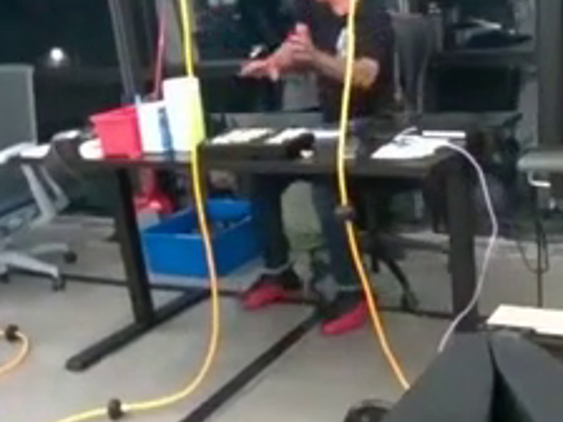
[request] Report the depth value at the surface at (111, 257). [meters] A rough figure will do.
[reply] Close to 3.98 meters.
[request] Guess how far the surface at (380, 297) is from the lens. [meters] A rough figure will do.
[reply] About 2.98 meters.
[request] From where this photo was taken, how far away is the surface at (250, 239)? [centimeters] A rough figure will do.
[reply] About 367 centimeters from the camera.
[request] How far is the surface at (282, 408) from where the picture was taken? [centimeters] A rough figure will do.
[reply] The depth is 246 centimeters.
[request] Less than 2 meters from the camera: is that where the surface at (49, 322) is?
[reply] no
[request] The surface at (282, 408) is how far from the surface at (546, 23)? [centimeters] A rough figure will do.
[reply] It comes to 162 centimeters.
